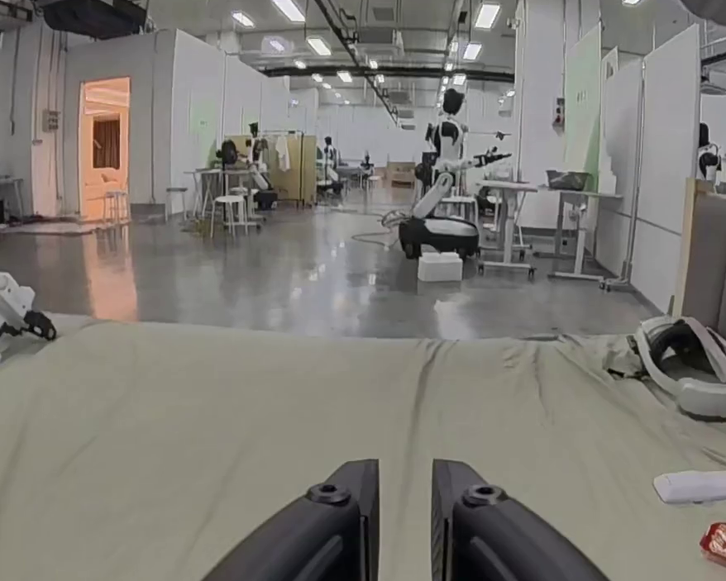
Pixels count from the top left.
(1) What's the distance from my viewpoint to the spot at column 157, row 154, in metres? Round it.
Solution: Approximately 6.47 m.
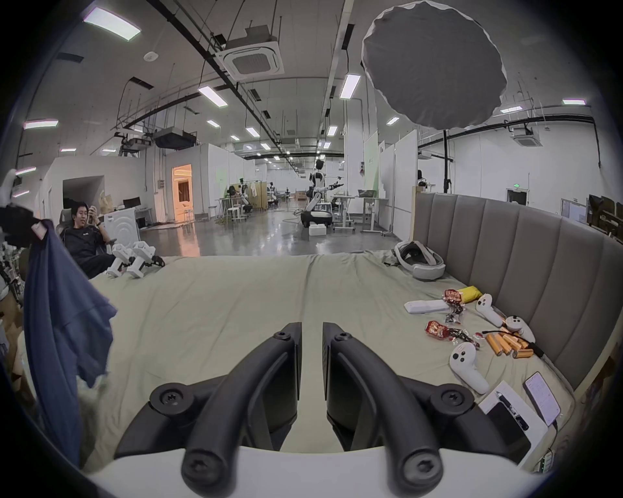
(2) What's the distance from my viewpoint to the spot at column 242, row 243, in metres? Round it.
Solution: Approximately 3.30 m.
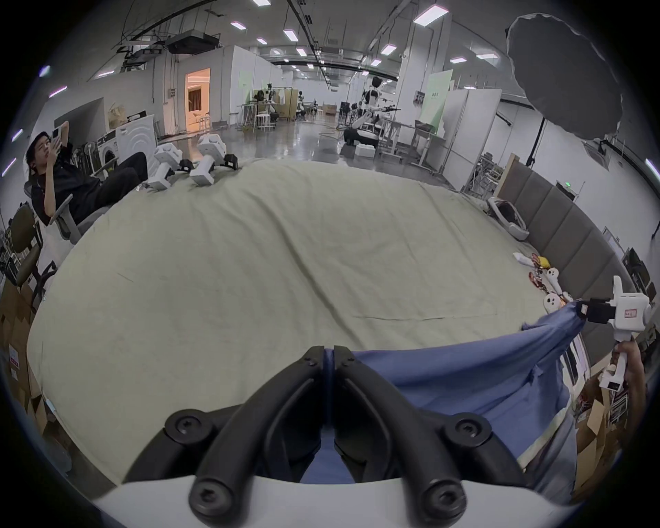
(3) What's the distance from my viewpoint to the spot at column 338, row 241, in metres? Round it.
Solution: Approximately 0.42 m.
